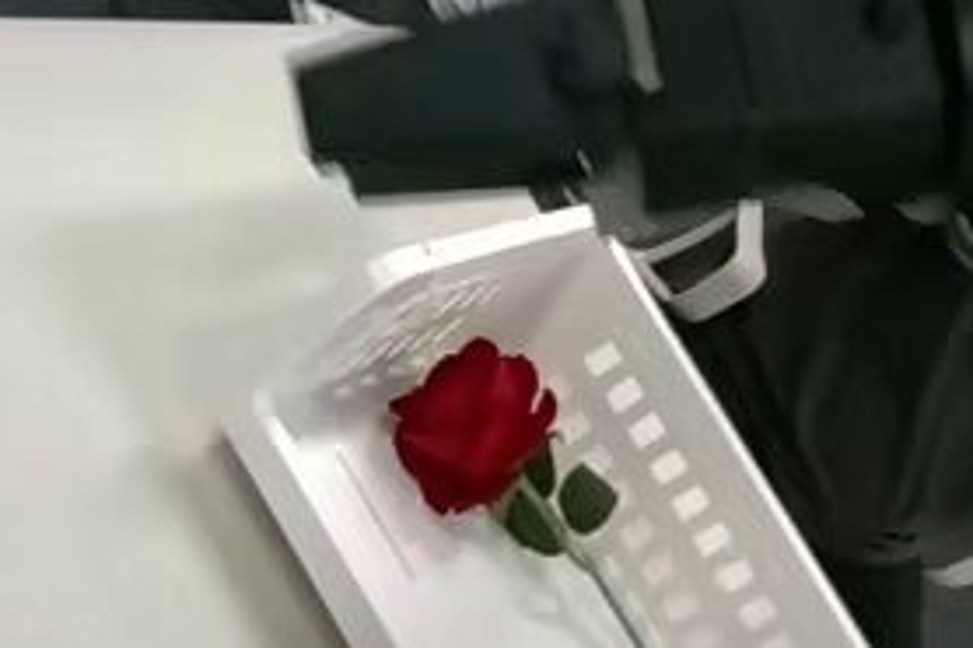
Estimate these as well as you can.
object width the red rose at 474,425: 8.3 cm
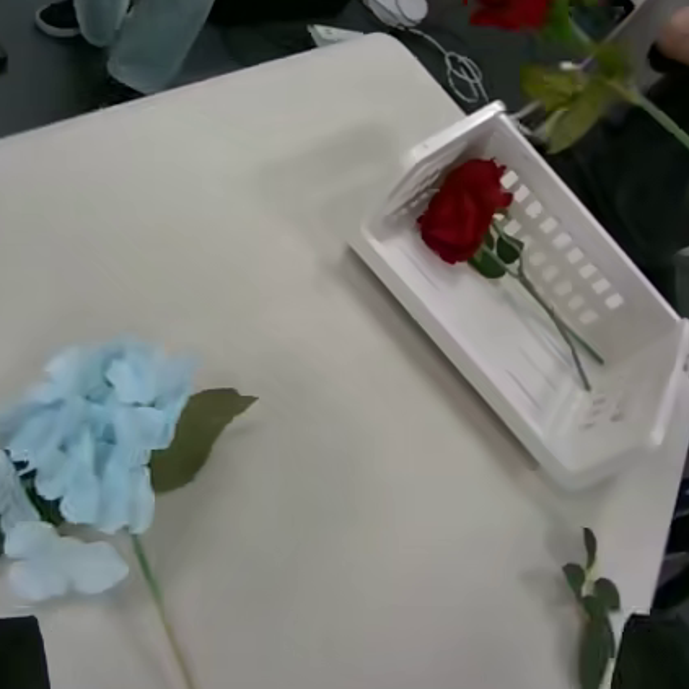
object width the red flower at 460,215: 6.9 cm
